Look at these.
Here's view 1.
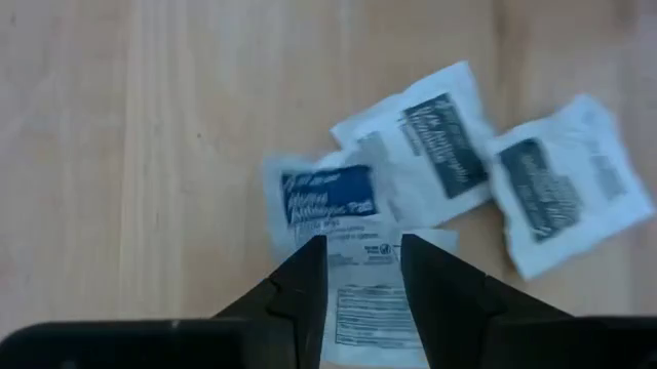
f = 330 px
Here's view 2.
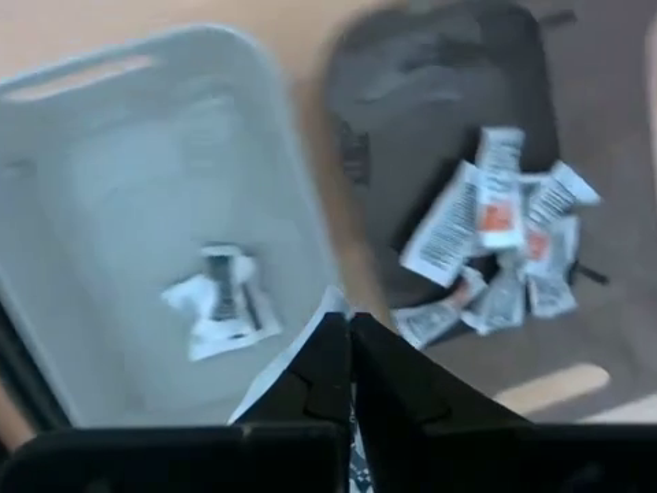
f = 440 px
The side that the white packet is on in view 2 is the right.
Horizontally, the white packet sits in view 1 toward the right.
